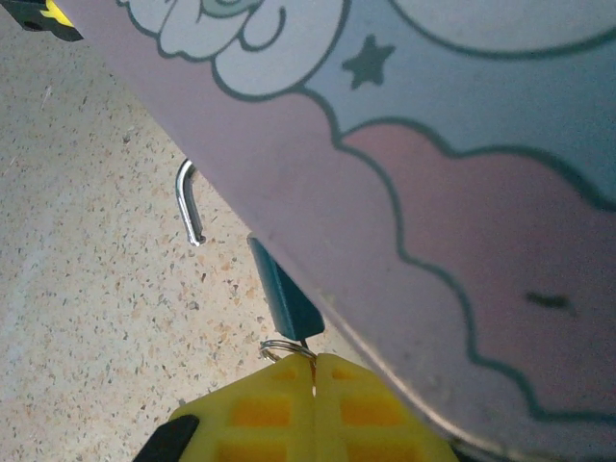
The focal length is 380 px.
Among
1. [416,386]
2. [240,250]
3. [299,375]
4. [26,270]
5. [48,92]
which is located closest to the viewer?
[416,386]

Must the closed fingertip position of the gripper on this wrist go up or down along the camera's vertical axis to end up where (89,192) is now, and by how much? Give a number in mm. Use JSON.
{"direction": "up", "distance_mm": 58}

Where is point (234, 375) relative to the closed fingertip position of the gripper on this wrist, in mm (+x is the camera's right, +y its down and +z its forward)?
(-28, 15, 40)

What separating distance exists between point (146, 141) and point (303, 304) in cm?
14.4

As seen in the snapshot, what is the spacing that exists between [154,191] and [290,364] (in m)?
0.127

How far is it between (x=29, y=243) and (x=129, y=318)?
120mm

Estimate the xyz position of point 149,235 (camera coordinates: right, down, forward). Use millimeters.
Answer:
(-74, 0, 173)

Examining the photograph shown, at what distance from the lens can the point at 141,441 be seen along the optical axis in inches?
5.93

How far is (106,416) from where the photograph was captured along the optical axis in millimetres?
164

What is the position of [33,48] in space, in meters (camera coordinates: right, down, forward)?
(-0.221, -0.149, 0.299)

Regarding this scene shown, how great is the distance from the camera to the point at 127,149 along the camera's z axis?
0.648ft

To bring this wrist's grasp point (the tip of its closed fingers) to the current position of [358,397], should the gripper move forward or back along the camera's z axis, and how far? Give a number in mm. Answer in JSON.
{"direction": "back", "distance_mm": 21}

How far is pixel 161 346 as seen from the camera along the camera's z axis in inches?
6.10

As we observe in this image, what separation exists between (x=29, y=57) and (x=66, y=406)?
0.276 m

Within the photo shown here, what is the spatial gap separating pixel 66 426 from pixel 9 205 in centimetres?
17.1

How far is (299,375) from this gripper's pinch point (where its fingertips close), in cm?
1.5

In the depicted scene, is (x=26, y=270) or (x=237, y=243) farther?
(x=26, y=270)

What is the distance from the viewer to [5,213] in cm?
26.4

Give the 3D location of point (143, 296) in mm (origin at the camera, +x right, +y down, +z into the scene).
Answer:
(-74, 28, 167)

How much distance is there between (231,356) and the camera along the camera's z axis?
0.135 m

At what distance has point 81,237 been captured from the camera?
205mm

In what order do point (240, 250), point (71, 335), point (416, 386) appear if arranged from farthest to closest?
point (71, 335) > point (240, 250) > point (416, 386)

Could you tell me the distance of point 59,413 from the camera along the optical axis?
18.3 cm

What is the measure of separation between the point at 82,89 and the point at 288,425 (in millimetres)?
259

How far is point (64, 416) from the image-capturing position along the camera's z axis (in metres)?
0.180

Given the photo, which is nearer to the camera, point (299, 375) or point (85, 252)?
point (299, 375)

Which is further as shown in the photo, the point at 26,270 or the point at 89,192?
the point at 26,270
